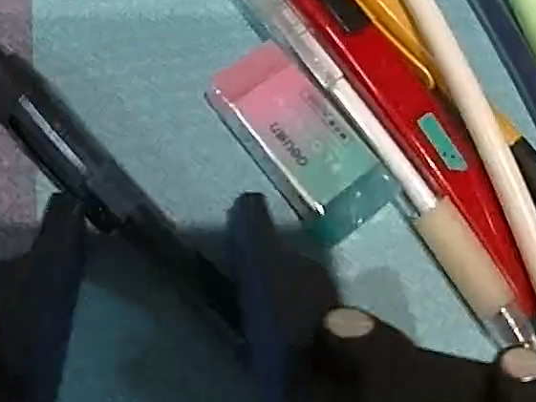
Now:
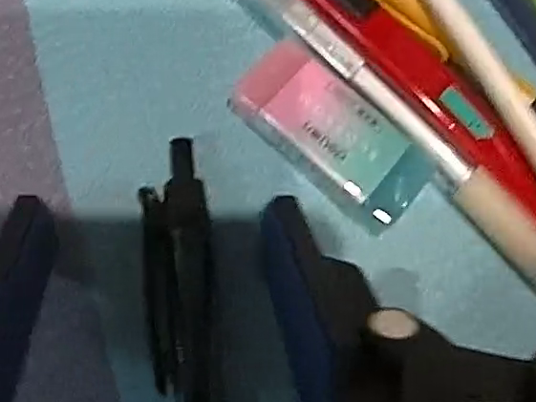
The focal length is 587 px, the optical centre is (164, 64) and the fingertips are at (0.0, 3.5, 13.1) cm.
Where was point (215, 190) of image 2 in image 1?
[177, 175]
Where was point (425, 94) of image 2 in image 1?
[402, 117]
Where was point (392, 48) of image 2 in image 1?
[376, 67]
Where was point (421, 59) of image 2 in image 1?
[405, 83]
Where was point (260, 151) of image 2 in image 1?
[228, 145]
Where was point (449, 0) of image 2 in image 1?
[444, 29]
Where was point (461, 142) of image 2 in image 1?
[432, 170]
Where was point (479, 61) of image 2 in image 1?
[464, 94]
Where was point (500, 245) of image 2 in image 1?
[455, 281]
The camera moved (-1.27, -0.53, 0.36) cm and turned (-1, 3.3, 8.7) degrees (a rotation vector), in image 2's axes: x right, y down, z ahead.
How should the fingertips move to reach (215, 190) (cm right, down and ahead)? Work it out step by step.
Match in image 1: (177, 175)
Lens distortion: small
Without the rotation = (177, 175) rotated by (1, -3.3, -8.7) degrees = (159, 164)
Parallax in x = 159 − 215 = -56 px
Pixels from centre = 159 − 164 = -5 px
Depth = (focal length × move right − pixels from centre × move ahead) / parallax = (587 × (-1.27) − (-5) × 0.36) / (-56) = (-745.49 − (-1.8)) / (-56) = -743.69 / (-56) = 13.3 cm
Right of the camera = (x − centre x) × depth / focal length = (215 − 164) × 13.3 / 587 = 1.2 cm
Down from the camera = (y − centre y) × depth / focal length = (190 − 64) × 13.3 / 587 = 2.9 cm
Offset = (right, down, depth) − fingertips = (1.2, 2.9, 13.3) − (0.0, 3.5, 13.1) = (1.2, -0.6, 0.2) cm
If I closed now, would that point be between the fingertips? yes
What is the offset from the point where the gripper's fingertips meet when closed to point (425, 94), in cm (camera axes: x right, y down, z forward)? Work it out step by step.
Match in image 1: (402, 117)
Lens distortion: too large to triangulate
Estimated depth ≈ 13.2 cm
Right of the camera ≈ 6.3 cm
Down from the camera ≈ 0.7 cm
Offset = (right, down, depth) − fingertips = (6.3, 0.7, 13.2) − (0.0, 3.5, 13.1) = (6.3, -2.8, 0.1) cm
If I closed now, would that point be between the fingertips? no
